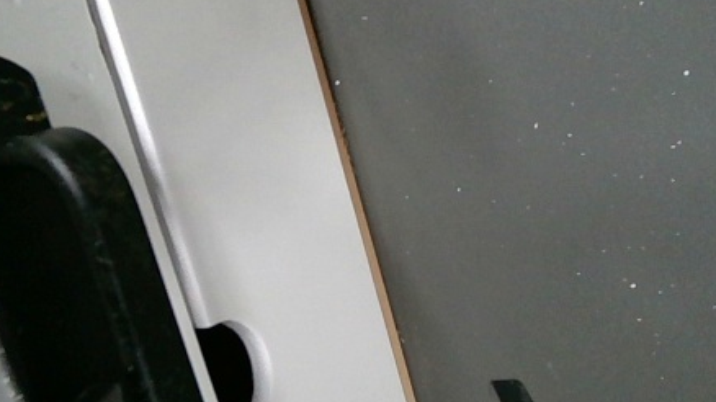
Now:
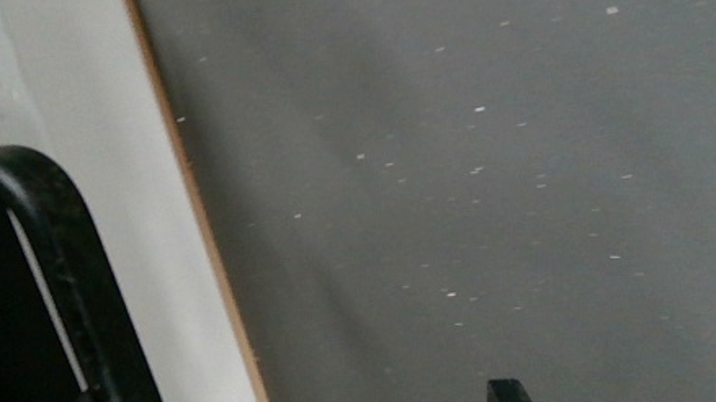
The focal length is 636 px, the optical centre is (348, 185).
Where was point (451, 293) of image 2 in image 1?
[631, 286]
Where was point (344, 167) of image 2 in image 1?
[514, 140]
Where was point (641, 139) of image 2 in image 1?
out of view
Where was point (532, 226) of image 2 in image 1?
out of view
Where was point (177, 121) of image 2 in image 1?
[332, 86]
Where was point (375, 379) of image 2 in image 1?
[532, 375]
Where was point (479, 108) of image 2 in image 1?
[684, 75]
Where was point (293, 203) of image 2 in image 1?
[454, 177]
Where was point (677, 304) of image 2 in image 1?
out of view
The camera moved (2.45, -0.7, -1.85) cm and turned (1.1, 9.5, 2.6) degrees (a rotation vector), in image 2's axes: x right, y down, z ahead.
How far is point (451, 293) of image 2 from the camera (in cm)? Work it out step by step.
Match in image 1: (631, 286)
Lens distortion: small
Without the rotation = (631, 286) rotated by (-1.1, -9.5, -2.6) degrees = (517, 283)
Parallax in x = 517 - 451 = 66 px
Pixels from centre = 517 - 348 = 169 px
Depth = (focal length × move right - pixels from centre × move ahead) / parallax = (636 × 2.45 - 169 × (-1.85)) / 66 = (1558.2 - (-312.65)) / 66 = 1870.85 / 66 = 28.3 cm
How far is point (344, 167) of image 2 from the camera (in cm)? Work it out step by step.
Match in image 1: (514, 140)
Lens distortion: small
Without the rotation = (514, 140) rotated by (-1.1, -9.5, -2.6) degrees = (403, 148)
Parallax in x = 403 - 344 = 59 px
Pixels from centre = 403 - 348 = 55 px
Depth = (focal length × move right - pixels from centre × move ahead) / parallax = (636 × 2.45 - 55 × (-1.85)) / 59 = (1558.2 - (-101.75)) / 59 = 1659.95 / 59 = 28.1 cm
